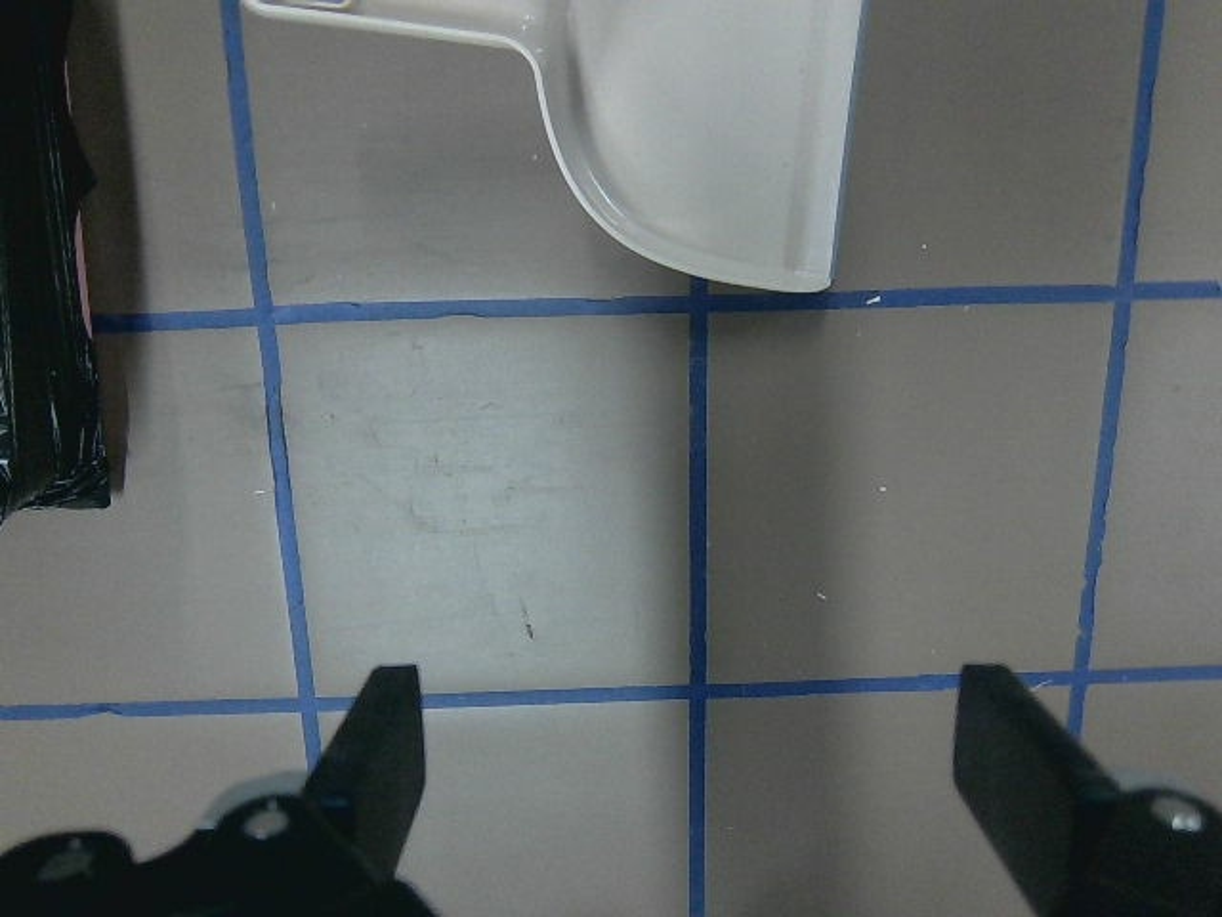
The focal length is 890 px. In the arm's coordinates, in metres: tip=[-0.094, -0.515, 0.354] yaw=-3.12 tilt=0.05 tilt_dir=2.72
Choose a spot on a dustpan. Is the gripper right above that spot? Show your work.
Dustpan: pixel (697, 113)
Spot straight below the gripper: (632, 383)
Offset right in the image ≈ 0.036 m
Offset up in the image ≈ 0.142 m
Image right, in the arm's axes = (cos(yaw), sin(yaw)) = (cos(-3.12), sin(-3.12)) = (-1.000, -0.022)
Image up, in the arm's axes = (-sin(yaw), cos(yaw)) = (0.022, -1.000)
Move = offset right × image right + offset up × image up = 0.036 × (-1.000, -0.022) + 0.142 × (0.022, -1.000) = (-0.033, -0.143) m
New position = tip + move = (-0.094, -0.515) + (-0.033, -0.143) = (-0.127, -0.658) m
Length of the move = √((-0.033)² + (-0.143)²) = 0.147 m
Lined up (within 0.02 m)? 0.147 ≥ 0.02, so no
